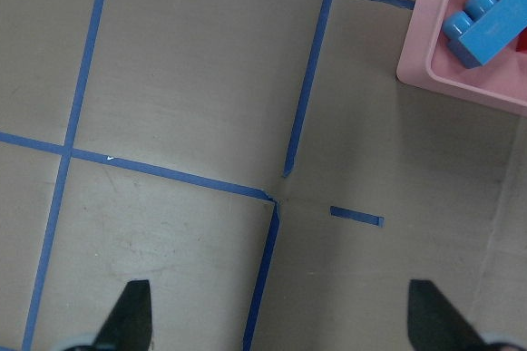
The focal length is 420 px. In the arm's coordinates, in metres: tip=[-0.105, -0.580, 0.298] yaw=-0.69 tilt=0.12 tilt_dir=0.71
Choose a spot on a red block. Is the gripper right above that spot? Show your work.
Red block: at (524, 40)
Where the gripper would land: (258, 187)
Gap right in the image: about 0.282 m
Gap up in the image: about 0.153 m
Image right, in the arm's axes = (cos(yaw), sin(yaw)) = (cos(-0.69), sin(-0.69)) = (0.771, -0.637)
Image up, in the arm's axes = (-sin(yaw), cos(yaw)) = (0.637, 0.771)
Move = gap right * image right + gap up * image up = 0.282 * (0.771, -0.637) + 0.153 * (0.637, 0.771) = (0.315, -0.062) m
New position = tip + move = (-0.105, -0.580) + (0.315, -0.062) = (0.210, -0.642) m
Distance to move = sqrt(0.315^2 + (-0.062)^2) = 0.321 m
Lined up (within 0.02 m)? 0.321 >= 0.02, so no
